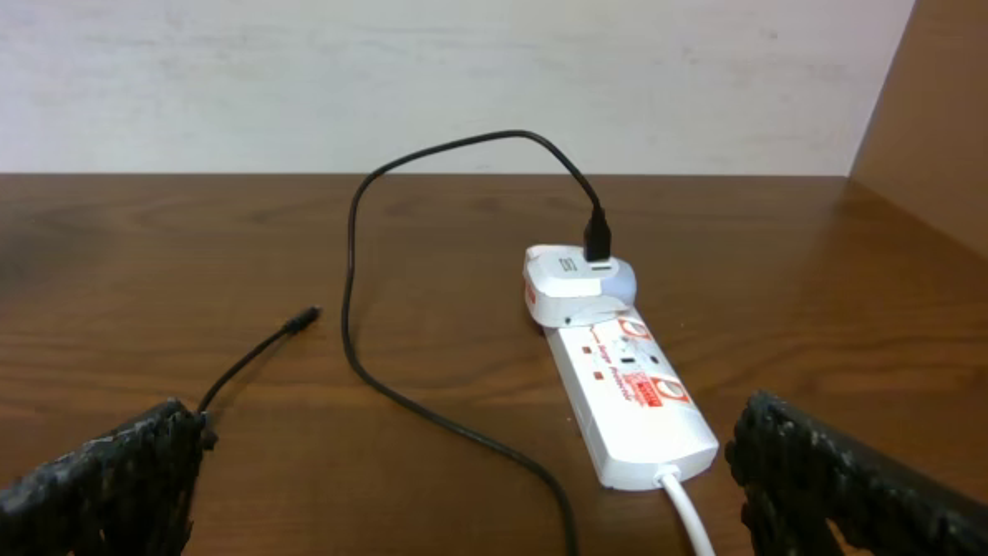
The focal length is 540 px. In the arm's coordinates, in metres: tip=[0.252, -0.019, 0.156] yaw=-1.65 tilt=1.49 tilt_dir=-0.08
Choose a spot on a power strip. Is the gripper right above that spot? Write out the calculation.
Power strip: at (645, 430)
Spot straight below the gripper: below the picture
Gap right in the picture ~ 0.099 m
Gap up in the picture ~ 0.131 m
Picture right, in the arm's axes = (cos(yaw), sin(yaw)) = (cos(-1.65), sin(-1.65)) = (-0.079, -0.997)
Picture up, in the arm's axes = (-sin(yaw), cos(yaw)) = (0.997, -0.079)
Move = gap right * picture right + gap up * picture up = 0.099 * (-0.079, -0.997) + 0.131 * (0.997, -0.079) = (0.123, -0.109) m
New position = tip + move = (0.252, -0.019) + (0.123, -0.109) = (0.375, -0.128) m
Distance to move = sqrt(0.123**2 + (-0.109)**2) = 0.164 m
Lined up (within 0.02 m)? 0.164 >= 0.02, so no
